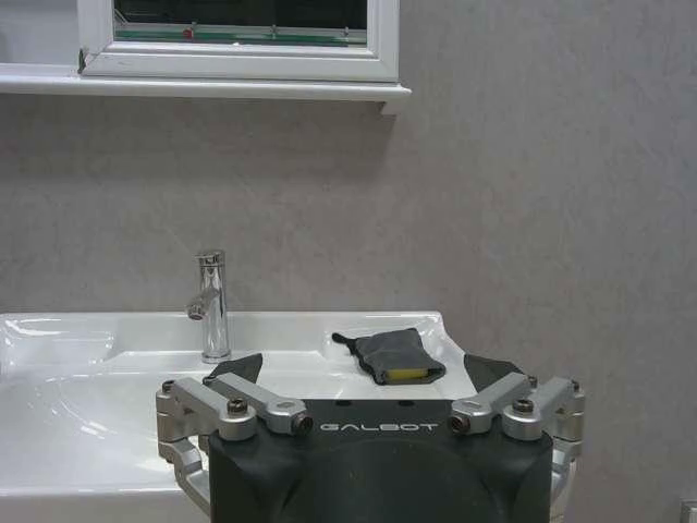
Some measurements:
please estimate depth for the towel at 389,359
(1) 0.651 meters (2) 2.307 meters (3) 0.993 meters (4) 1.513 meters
(1)

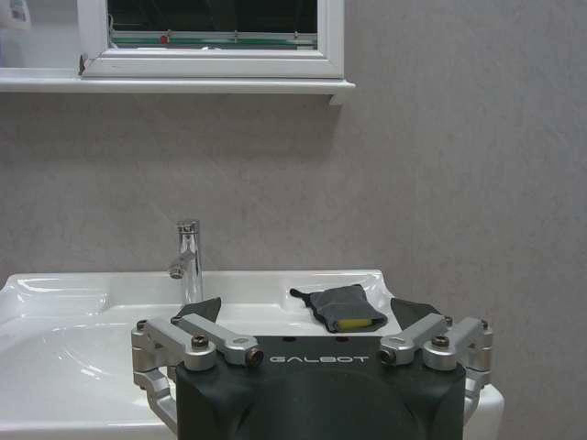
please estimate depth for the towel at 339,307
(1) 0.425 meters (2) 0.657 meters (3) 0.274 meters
(2)

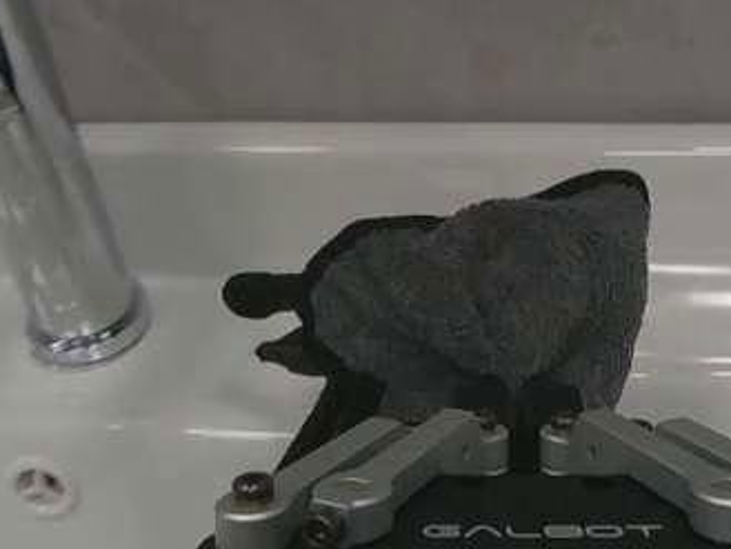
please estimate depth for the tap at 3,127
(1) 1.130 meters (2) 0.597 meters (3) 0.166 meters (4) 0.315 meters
(4)

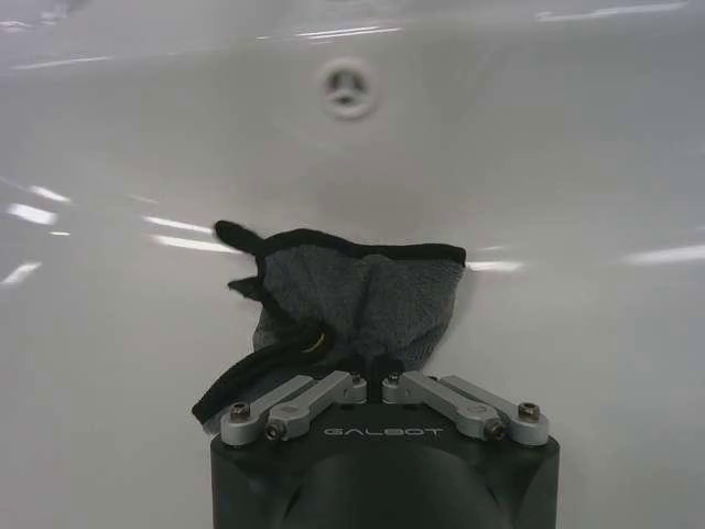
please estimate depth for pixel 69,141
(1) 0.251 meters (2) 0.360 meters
(1)

